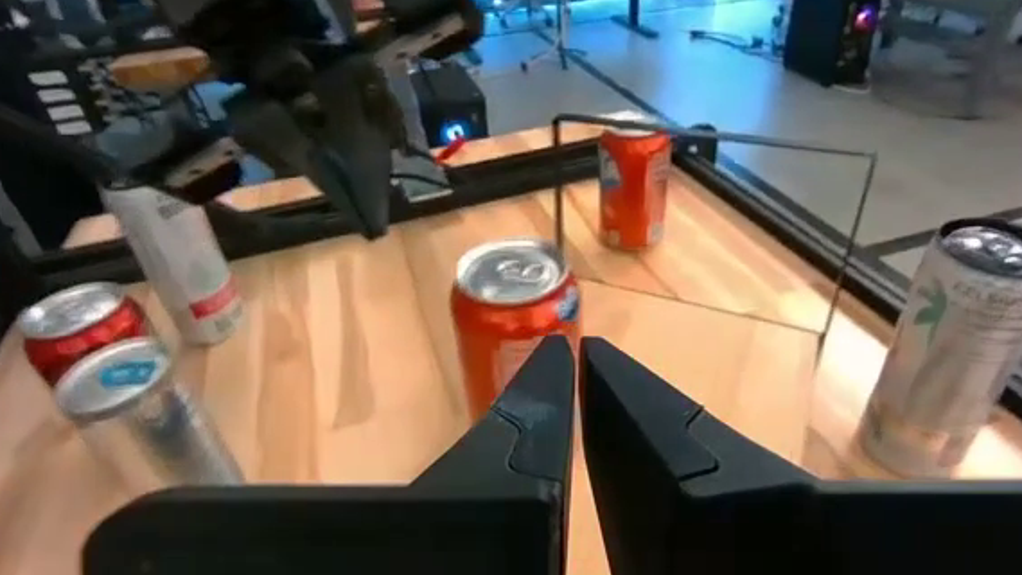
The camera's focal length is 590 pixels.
True or false: from the camera, it is false that the pale can at pixel (167, 232) is right of the orange can at pixel (634, 151)? true
If someone blew on the pale can at pixel (167, 232) from the side facing the middle of the photo, which way would it drift in the image, left or right? left
